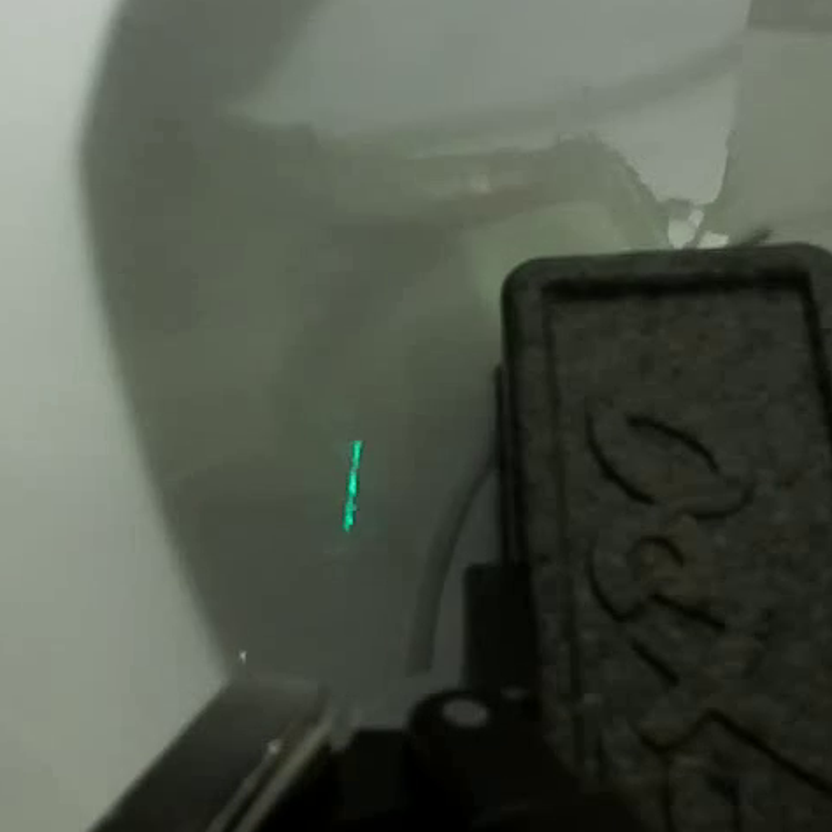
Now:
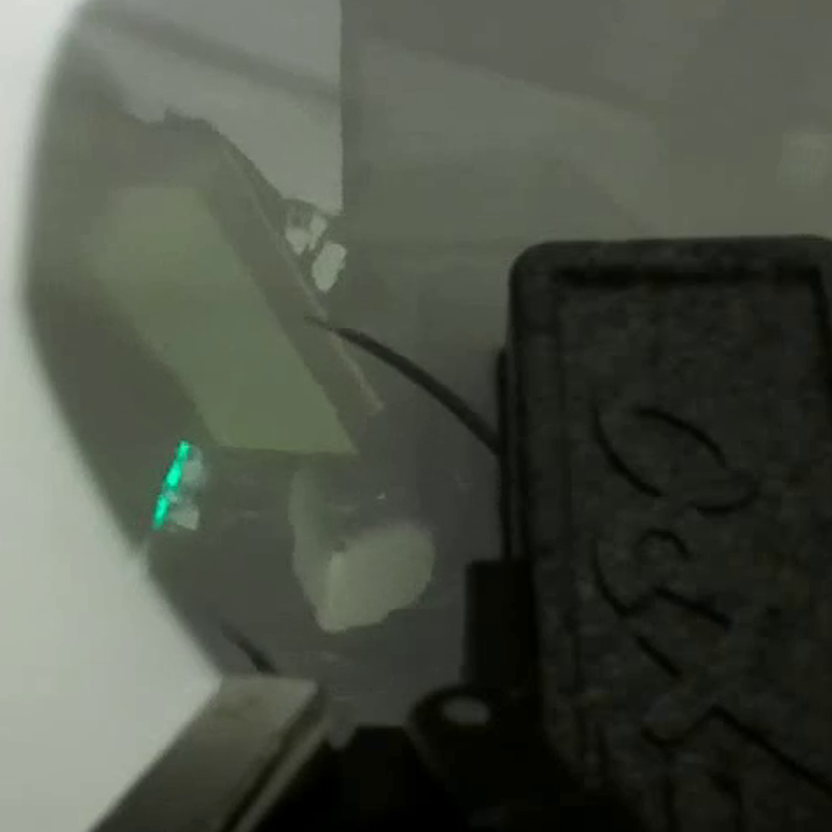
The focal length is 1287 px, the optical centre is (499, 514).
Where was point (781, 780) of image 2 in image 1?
moved
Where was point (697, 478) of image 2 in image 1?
moved
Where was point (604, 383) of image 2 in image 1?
moved
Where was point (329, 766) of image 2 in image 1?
on the gripper
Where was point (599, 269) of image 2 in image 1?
moved
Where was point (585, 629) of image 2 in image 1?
moved
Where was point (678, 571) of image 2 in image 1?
moved
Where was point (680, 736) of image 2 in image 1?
moved
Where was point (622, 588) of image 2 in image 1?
moved
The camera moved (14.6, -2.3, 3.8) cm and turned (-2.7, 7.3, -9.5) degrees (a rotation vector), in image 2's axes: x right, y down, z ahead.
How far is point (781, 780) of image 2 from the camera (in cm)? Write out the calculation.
Match in image 1: it moved, so can't triangulate
Depth ≈ 14.3 cm
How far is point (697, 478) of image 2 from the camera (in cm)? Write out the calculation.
Match in image 1: it moved, so can't triangulate
Depth ≈ 16.2 cm
